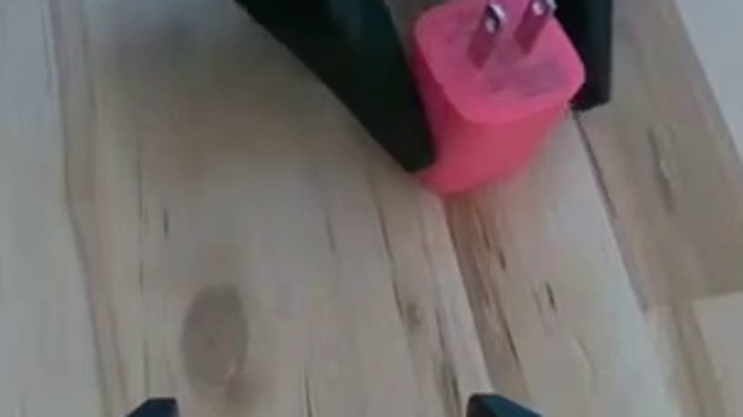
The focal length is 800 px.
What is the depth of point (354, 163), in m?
0.217
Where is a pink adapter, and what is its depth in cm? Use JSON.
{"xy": [494, 82], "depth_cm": 18.3}
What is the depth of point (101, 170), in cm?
21.4
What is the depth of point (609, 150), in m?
0.222
